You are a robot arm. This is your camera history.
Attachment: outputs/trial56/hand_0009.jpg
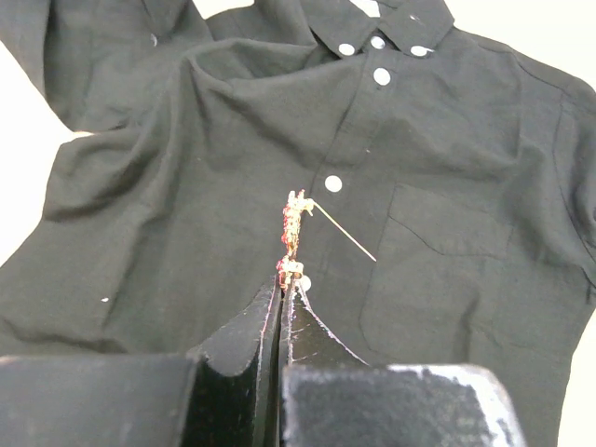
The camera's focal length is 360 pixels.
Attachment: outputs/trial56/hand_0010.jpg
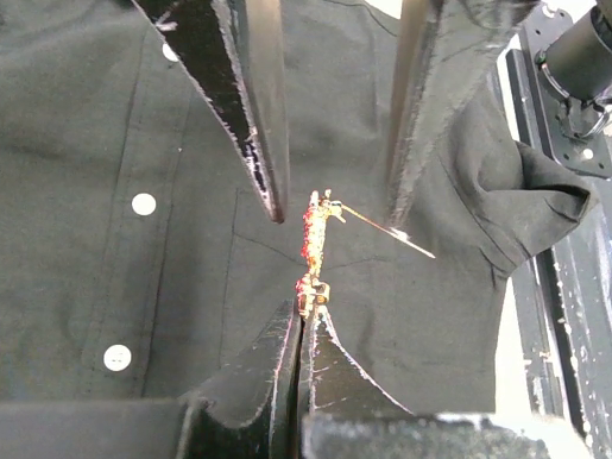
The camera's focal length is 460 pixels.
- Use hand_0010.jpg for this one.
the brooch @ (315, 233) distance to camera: 135 mm.
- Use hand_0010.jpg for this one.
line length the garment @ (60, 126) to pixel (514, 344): 302 mm.
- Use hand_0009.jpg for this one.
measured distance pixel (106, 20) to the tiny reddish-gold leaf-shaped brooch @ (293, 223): 274 mm.
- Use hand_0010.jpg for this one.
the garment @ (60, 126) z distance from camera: 239 mm.
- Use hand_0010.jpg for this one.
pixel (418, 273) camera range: 287 mm.
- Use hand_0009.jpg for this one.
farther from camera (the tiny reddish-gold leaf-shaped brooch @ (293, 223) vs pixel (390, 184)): Pixel (390, 184).
